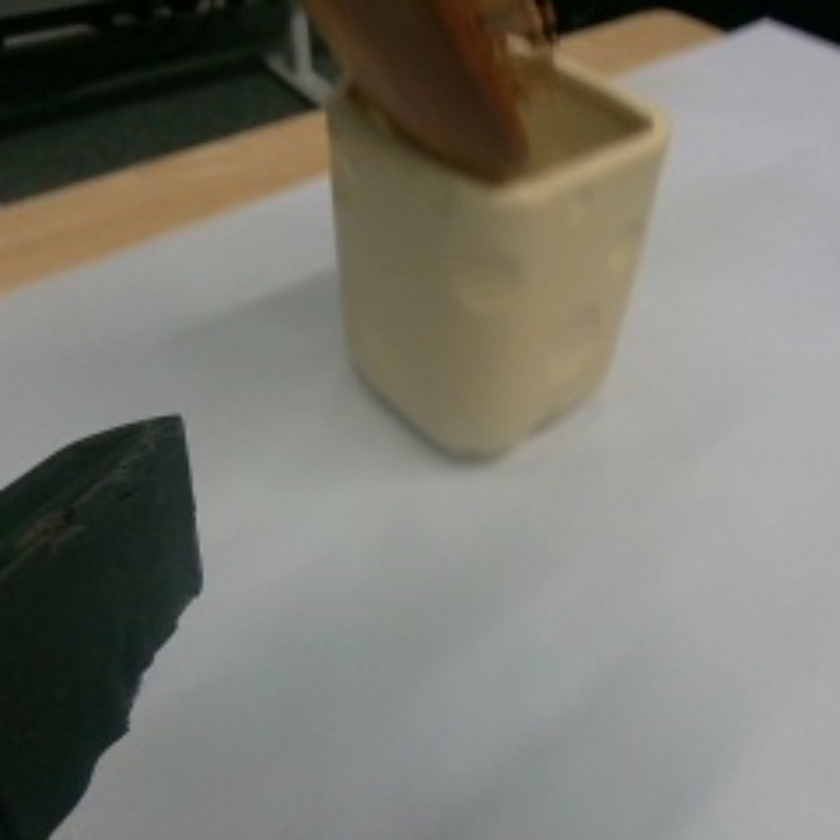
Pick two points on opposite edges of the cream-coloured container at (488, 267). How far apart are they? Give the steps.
Actual span ≈ 9.7 cm
Opposite edges: (342, 271), (639, 250)
Span in pixels = √((639 − 342)² + (271 − 250)²) = 298 px
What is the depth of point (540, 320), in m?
0.23
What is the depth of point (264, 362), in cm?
30.1
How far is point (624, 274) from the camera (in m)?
0.25
